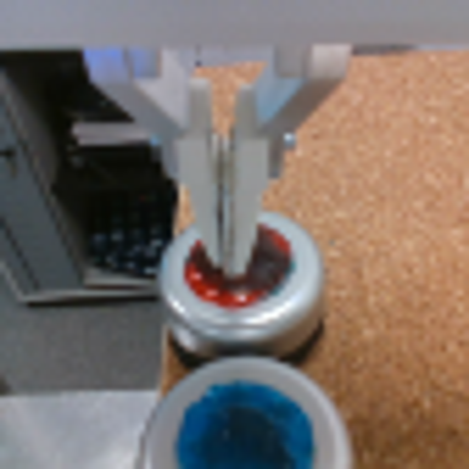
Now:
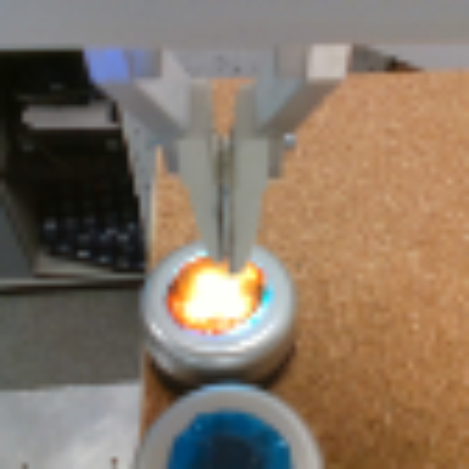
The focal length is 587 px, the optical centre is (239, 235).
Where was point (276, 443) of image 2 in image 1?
[296, 416]
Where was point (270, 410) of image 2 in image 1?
[292, 384]
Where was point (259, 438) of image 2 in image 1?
[278, 410]
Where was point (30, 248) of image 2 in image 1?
[80, 261]
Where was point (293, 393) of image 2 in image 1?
[321, 374]
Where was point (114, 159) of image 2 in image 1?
[160, 170]
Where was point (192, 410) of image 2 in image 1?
[207, 381]
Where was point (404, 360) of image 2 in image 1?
[445, 341]
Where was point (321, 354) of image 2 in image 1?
[353, 334]
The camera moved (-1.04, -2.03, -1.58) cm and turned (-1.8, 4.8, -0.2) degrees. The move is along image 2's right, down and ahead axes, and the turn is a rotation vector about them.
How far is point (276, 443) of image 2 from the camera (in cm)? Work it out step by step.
Same point in image 1: (296, 416)
Lens distortion: small
With the camera's turn undone = (296, 416) rotated by (1.8, -4.8, 0.2) degrees = (246, 395)
Disparity in y = 395 - 443 = -48 px
Pixels from centre = 395 - 235 = 160 px
Depth = (focal length * move down - pixels from centre * move ahead) / disparity = (587 * (-2.03) - 160 * (-1.58)) / (-48) = (-1191.61 - (-252.8)) / (-48) = -938.81 / (-48) = 19.6 cm
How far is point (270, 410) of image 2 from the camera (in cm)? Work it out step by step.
Same point in image 1: (292, 384)
Lens distortion: small
With the camera's turn undone = (292, 384) rotated by (1.8, -4.8, 0.2) degrees = (242, 364)
Disparity in y = 364 - 410 = -46 px
Pixels from centre = 364 - 235 = 129 px
Depth = (focal length * move down - pixels from centre * move ahead) / disparity = (587 * (-2.03) - 129 * (-1.58)) / (-46) = (-1191.61 - (-203.82)) / (-46) = -987.79 / (-46) = 21.5 cm
